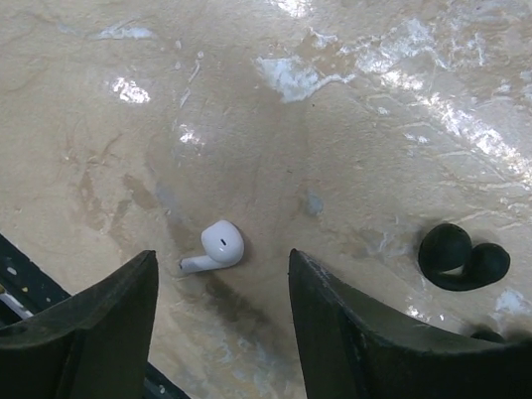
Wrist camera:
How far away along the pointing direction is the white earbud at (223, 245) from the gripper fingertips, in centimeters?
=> Approx. 0.6cm.
